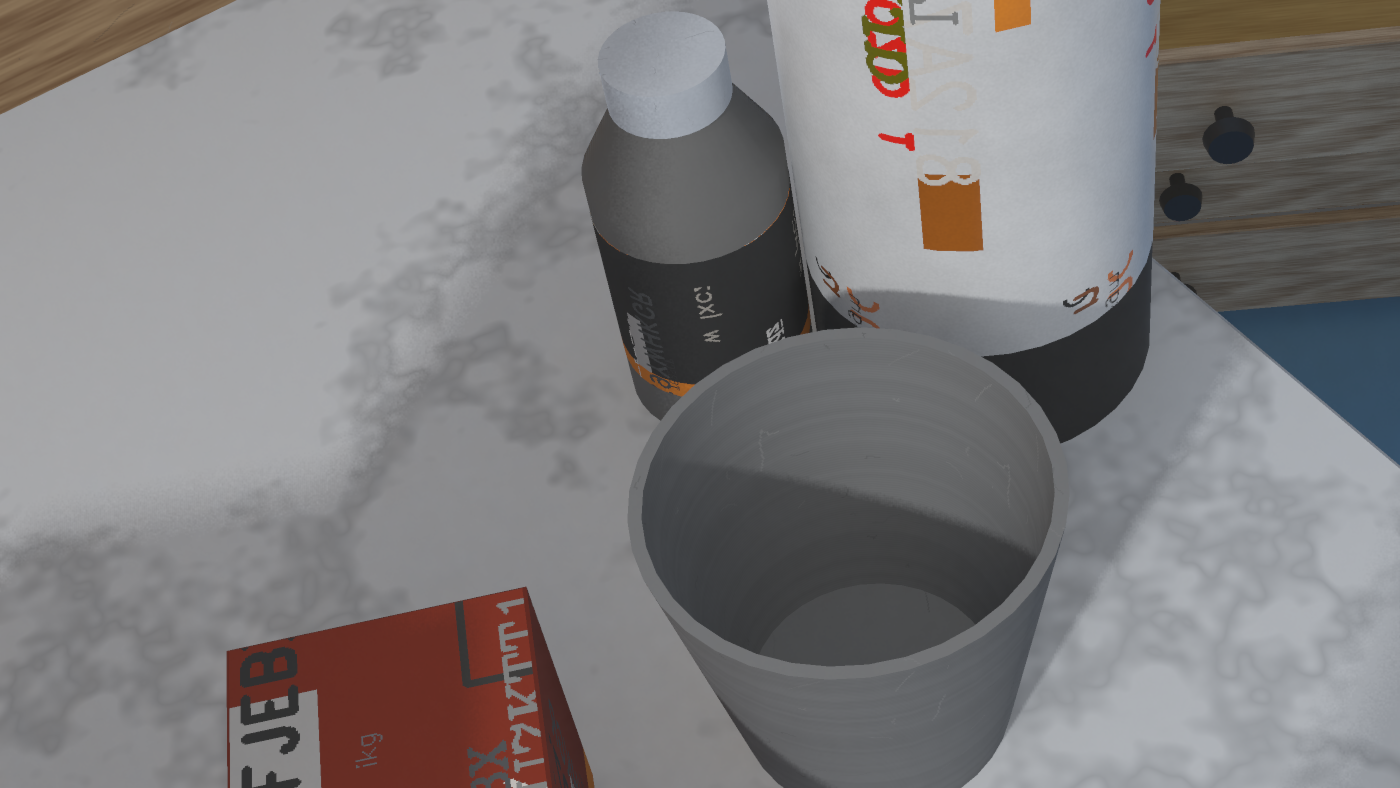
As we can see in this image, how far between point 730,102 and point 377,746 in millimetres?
175

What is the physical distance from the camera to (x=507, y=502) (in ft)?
1.795

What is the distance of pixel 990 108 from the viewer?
44.4cm

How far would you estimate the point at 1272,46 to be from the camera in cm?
111.2

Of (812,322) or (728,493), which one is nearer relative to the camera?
(728,493)

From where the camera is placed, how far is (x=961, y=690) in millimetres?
424

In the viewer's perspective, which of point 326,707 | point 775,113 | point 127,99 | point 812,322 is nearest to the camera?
point 326,707

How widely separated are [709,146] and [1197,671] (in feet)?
0.546

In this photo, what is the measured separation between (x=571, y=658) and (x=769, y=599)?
0.171 ft

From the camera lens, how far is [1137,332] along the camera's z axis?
0.529 m

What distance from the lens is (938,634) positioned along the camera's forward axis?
0.497m

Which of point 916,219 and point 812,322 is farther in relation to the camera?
point 812,322

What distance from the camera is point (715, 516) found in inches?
18.66

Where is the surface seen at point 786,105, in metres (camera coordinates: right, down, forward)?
(0.020, -0.067, 0.486)

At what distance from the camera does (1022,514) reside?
1.497 ft

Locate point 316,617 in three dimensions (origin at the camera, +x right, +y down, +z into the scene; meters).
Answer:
(-0.097, 0.057, 0.532)

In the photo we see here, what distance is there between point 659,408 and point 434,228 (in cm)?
10.8
